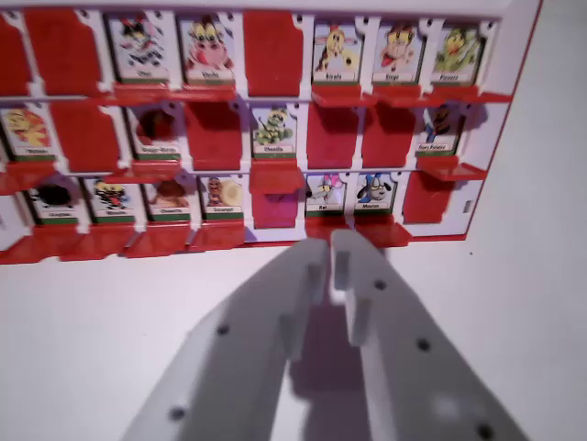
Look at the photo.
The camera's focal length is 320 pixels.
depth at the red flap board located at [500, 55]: 0.160 m
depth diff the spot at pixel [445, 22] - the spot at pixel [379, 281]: 0.062 m
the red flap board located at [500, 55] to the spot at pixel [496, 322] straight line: 0.161 m
